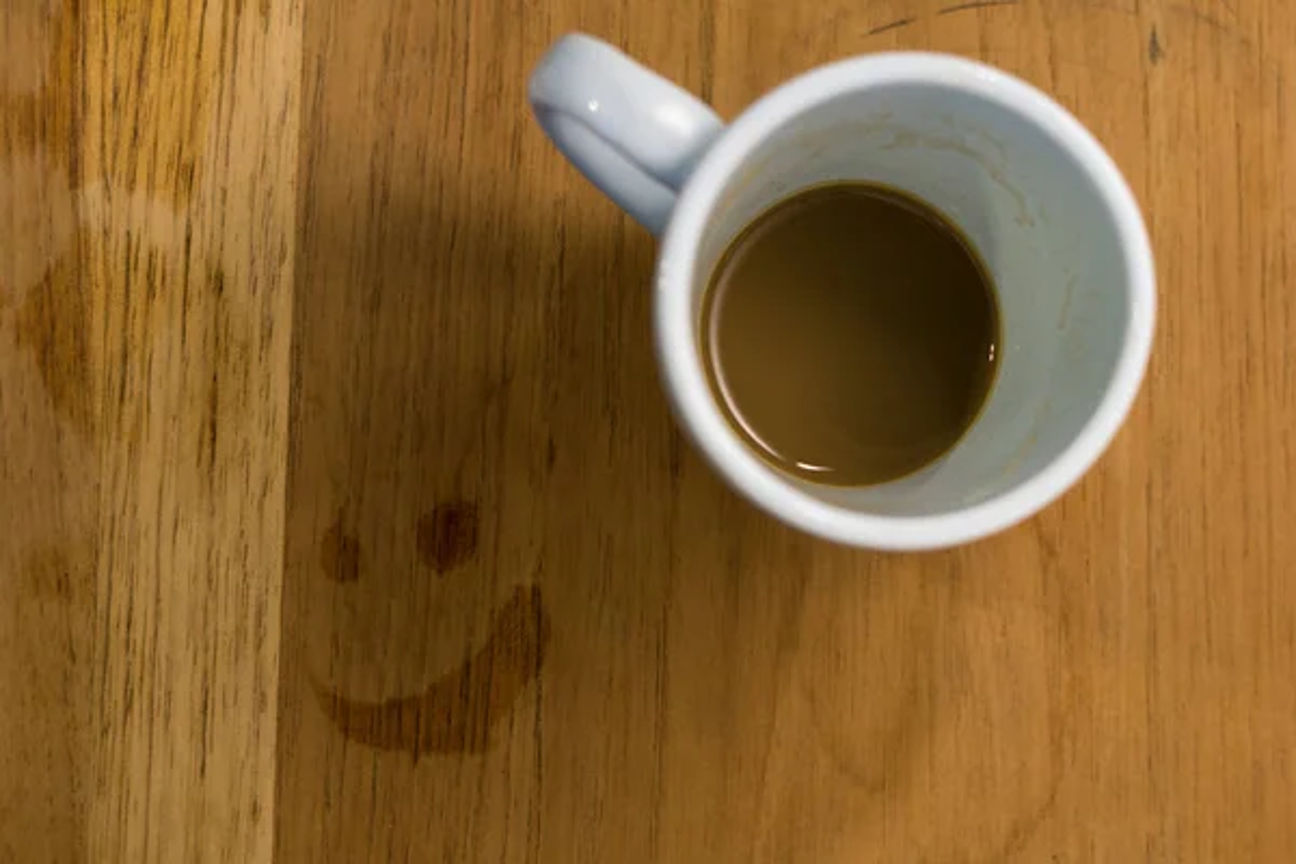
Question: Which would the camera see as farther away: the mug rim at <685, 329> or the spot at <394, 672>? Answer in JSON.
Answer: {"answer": "spot at <394, 672>"}

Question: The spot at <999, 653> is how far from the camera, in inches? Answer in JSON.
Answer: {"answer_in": 14.1}

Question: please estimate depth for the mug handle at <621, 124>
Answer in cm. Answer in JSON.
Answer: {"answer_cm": 29.4}

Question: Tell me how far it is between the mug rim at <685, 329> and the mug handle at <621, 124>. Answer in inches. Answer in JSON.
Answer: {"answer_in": 1.4}

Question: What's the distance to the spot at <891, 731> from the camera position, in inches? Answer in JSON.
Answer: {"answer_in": 14.1}

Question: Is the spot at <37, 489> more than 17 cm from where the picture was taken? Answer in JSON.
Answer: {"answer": true}

